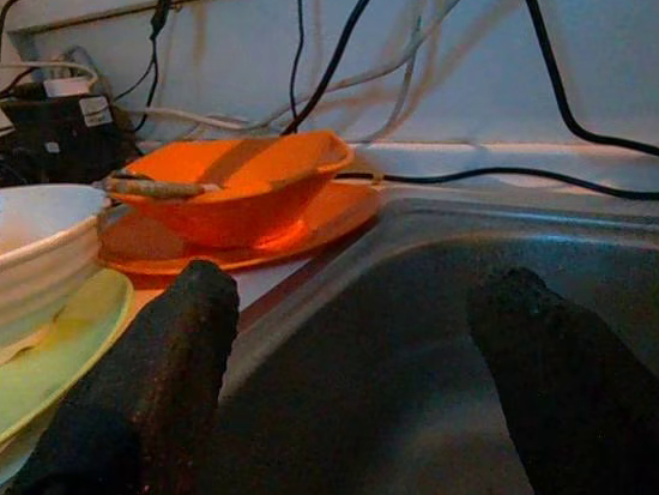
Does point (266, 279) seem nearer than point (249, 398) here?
No

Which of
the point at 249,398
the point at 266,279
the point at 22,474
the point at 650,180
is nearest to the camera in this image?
the point at 22,474

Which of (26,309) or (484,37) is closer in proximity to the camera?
(26,309)

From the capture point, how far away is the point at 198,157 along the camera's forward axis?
0.432m

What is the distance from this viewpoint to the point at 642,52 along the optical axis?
13.53 inches

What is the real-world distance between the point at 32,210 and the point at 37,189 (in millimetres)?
15

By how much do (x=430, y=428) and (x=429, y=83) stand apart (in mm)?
296

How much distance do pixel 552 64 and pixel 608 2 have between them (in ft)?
0.262

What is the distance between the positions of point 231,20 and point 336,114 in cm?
15.5

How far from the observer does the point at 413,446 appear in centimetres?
35.9

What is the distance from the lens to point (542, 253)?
337mm

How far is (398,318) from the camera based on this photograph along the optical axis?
1.101ft

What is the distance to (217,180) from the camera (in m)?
0.428

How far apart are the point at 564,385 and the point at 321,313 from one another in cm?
21.4

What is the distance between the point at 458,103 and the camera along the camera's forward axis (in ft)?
1.404

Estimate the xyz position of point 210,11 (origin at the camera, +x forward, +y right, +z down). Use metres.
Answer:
(0.519, -0.132, -0.261)

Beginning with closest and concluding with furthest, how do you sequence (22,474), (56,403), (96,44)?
1. (22,474)
2. (56,403)
3. (96,44)

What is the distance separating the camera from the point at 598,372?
0.067 meters

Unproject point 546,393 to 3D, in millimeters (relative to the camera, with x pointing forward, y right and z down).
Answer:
(76, 35, 23)

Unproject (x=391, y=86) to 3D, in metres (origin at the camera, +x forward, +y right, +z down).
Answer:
(0.451, 0.058, -0.153)

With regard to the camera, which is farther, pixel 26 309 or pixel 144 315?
pixel 26 309

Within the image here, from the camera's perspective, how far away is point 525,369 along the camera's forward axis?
0.269 feet

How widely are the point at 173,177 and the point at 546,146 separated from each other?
1.059ft
